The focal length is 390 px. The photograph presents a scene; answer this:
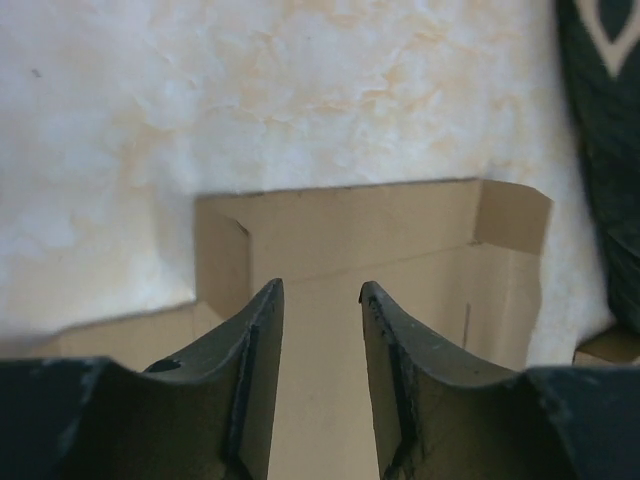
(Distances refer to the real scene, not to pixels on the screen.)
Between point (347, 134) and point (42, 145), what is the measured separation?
16.6 centimetres

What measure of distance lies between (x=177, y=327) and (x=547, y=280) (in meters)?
0.43

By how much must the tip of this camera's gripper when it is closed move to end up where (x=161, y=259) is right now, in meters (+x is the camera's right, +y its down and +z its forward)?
(-0.088, -0.009, 0.057)

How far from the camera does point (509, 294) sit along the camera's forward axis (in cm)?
41.7

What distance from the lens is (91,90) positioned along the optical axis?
17.3cm

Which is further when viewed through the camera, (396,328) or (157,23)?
(157,23)

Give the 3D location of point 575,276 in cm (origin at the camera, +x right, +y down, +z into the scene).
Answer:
(32.7, 4.7, 50.6)

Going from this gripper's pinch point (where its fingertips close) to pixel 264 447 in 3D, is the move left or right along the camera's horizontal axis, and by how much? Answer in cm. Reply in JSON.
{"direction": "left", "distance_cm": 1.7}

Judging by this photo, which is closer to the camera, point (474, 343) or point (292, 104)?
point (292, 104)

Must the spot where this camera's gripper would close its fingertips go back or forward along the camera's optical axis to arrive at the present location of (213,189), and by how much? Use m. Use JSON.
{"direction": "forward", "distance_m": 0.065}

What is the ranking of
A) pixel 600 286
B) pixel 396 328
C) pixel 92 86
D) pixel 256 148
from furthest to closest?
pixel 600 286, pixel 256 148, pixel 92 86, pixel 396 328

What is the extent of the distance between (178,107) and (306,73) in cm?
7.9

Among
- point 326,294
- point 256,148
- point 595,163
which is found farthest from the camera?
point 595,163

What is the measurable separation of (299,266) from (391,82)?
0.463 feet

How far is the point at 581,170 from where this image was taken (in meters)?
0.45

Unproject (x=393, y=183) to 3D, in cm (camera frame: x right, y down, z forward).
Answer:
(5.1, -4.2, 28.9)

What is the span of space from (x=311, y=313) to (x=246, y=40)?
0.566 ft

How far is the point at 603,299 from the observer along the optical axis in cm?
57.9

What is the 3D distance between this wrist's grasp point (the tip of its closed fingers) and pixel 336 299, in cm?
13.3

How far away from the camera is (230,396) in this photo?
0.222 feet

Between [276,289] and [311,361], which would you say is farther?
[311,361]

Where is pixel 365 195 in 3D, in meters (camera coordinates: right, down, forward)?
(0.028, -0.032, 0.276)

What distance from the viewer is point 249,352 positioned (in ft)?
0.28

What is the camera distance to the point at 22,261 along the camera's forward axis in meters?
0.17

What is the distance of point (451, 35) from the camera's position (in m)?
0.29

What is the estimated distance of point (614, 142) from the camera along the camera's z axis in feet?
1.18

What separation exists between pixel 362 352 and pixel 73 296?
203 mm
